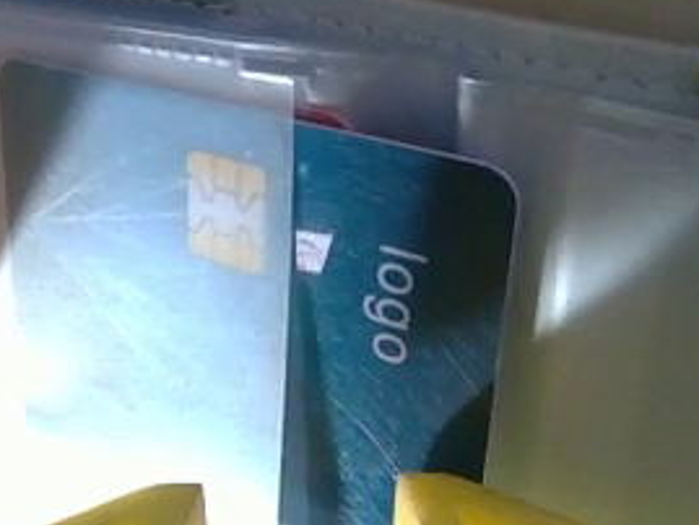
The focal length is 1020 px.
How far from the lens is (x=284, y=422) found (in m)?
0.099

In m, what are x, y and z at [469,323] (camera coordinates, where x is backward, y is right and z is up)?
(-0.086, 0.010, -0.005)

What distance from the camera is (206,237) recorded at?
0.094 m

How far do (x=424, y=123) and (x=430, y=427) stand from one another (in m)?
0.028

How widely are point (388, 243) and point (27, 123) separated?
0.040 metres

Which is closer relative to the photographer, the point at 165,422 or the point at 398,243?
the point at 398,243

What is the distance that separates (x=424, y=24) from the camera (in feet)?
0.270

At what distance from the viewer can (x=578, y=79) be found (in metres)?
0.075

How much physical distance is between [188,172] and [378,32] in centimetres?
2.2

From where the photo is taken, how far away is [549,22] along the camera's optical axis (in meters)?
0.081

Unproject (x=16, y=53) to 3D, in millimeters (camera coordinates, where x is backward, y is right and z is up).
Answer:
(-97, -33, 21)

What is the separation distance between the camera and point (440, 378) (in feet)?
0.292

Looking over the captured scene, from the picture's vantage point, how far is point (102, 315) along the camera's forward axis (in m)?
0.105

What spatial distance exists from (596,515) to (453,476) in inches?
0.49

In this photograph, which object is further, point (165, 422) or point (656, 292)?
point (165, 422)

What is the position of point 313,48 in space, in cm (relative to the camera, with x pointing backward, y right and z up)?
(-8.3, -0.3, 1.8)

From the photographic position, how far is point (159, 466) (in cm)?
11.0

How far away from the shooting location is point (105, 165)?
0.097 m
